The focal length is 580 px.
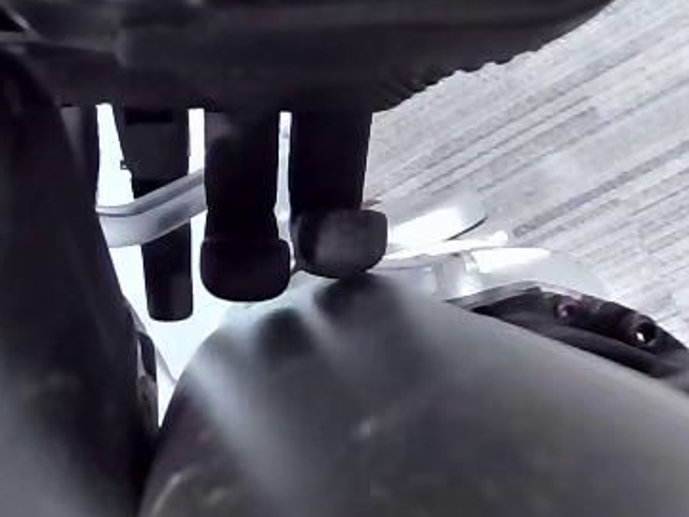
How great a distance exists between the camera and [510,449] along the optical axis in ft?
0.23

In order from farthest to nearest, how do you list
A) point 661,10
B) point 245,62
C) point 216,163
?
1. point 661,10
2. point 216,163
3. point 245,62

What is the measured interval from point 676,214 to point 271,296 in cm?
67.5

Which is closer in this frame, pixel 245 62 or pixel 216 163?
pixel 245 62

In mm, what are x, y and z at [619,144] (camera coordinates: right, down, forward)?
(296, -127, 671)

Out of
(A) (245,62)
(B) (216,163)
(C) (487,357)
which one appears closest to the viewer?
(A) (245,62)

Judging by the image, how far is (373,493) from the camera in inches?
2.76

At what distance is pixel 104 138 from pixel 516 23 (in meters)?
0.16

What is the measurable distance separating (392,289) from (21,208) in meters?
0.08

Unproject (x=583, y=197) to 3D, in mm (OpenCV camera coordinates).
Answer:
(262, -70, 686)

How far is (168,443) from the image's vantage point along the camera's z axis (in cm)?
9.3

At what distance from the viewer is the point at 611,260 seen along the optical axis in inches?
27.60

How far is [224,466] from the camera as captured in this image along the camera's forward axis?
0.08 m

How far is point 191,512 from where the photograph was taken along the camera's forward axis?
0.08m

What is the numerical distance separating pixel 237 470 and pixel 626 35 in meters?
0.70

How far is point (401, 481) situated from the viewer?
7.1 cm

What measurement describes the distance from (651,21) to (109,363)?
0.71 m

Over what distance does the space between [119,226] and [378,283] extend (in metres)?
0.06

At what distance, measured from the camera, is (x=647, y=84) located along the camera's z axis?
656mm

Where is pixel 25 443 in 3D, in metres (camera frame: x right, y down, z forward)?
(-0.043, 0.025, 0.076)

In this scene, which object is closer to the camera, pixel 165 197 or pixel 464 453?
pixel 464 453

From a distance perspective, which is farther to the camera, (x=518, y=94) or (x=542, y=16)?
(x=518, y=94)

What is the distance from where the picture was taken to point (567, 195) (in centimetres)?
68.5
